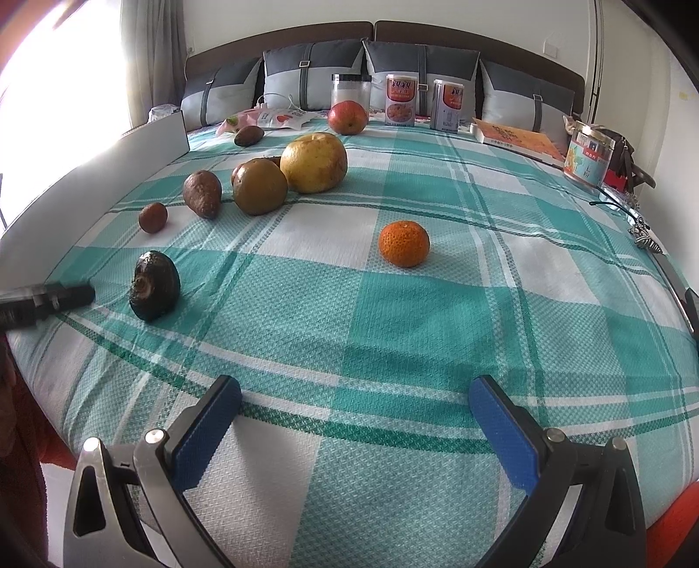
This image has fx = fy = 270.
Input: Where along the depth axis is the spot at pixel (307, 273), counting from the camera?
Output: 15.9cm
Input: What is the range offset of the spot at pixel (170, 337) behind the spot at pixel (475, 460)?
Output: 3.9cm
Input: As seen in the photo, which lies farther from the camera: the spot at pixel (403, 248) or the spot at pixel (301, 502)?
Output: the spot at pixel (403, 248)
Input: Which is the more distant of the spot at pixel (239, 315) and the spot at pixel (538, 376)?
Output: the spot at pixel (239, 315)
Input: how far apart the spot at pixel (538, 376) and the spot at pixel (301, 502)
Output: 12.1cm
